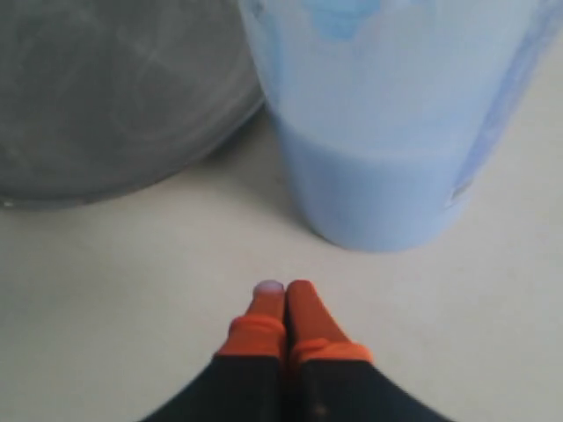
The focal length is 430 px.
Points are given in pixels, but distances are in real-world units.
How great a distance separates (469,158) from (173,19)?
0.234m

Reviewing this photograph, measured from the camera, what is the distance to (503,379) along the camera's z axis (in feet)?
0.578

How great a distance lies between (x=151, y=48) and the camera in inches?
11.52

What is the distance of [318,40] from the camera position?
9.4cm

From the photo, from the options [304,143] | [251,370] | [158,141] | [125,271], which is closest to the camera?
[251,370]

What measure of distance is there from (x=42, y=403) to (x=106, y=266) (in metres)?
0.067

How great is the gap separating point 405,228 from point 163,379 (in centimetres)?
12.7

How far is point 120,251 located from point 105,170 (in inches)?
2.04

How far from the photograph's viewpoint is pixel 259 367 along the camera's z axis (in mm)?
76

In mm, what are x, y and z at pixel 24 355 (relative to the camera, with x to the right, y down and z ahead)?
(-123, 78, 211)

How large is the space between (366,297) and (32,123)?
23.0 cm

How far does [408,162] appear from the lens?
0.428 feet

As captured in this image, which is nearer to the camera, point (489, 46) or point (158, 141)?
point (489, 46)

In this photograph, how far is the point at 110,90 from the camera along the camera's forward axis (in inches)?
11.05

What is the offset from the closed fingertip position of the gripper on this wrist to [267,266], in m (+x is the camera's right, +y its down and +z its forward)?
(-0.008, 0.002, 0.093)

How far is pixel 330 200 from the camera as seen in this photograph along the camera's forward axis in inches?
6.53

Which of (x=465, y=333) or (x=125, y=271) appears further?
(x=125, y=271)

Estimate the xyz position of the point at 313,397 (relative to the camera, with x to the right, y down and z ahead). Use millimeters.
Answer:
(5, 31, 67)

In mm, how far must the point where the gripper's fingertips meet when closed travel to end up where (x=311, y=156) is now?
52

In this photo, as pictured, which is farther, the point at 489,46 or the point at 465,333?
the point at 465,333

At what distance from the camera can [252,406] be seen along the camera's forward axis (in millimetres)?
64

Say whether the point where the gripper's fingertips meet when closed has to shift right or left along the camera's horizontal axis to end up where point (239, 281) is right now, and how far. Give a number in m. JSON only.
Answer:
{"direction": "left", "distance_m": 0.021}

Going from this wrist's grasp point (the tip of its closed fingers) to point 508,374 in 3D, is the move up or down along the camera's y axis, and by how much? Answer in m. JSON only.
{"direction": "down", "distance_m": 0.039}

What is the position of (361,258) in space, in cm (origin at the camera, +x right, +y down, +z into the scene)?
(3.9, 3.1, 20.8)

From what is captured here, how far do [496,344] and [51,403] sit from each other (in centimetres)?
19.8

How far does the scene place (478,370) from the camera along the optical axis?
179 millimetres

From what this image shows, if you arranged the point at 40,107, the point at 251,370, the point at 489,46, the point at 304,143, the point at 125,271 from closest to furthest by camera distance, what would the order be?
the point at 251,370 < the point at 489,46 < the point at 304,143 < the point at 125,271 < the point at 40,107
